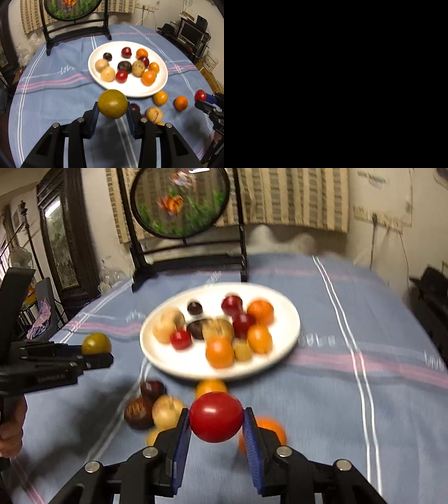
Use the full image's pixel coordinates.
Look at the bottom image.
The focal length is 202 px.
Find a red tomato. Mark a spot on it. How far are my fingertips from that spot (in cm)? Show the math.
Where the fingertips would meet: pixel (219, 418), depth ≈ 12.9 cm
Red tomato: pixel (216, 416), depth ≈ 10.5 cm
Ahead = object depth - fingertip depth = 10.5 - 12.9 = -2.4 cm
Right of the fingertips ≈ -0.2 cm
Down from the fingertips ≈ -0.8 cm
Straight-line distance = sqrt(ahead^2 + right^2 + down^2) = sqrt((-2.4)^2 + (-0.2)^2 + (-0.8)^2) = 2.5 cm
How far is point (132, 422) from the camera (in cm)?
20.9
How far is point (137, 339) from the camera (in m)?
0.348
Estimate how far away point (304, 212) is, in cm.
69.9
